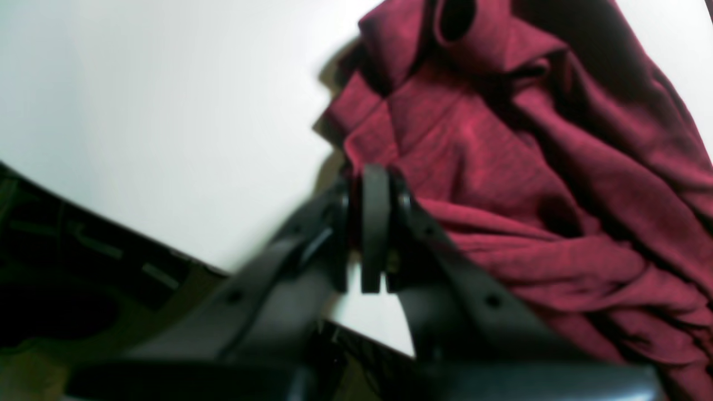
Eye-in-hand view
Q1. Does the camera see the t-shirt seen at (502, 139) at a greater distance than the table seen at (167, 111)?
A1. Yes

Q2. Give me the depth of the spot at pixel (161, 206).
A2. 10.0 centimetres.

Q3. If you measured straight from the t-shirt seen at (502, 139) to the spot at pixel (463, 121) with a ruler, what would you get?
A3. Looks like 2.0 centimetres.

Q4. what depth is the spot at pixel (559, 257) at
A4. Estimated at 13.7 centimetres.

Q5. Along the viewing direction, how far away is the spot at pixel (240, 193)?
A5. 10.8 centimetres, roughly.

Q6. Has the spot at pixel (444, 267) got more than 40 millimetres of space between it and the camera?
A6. Yes

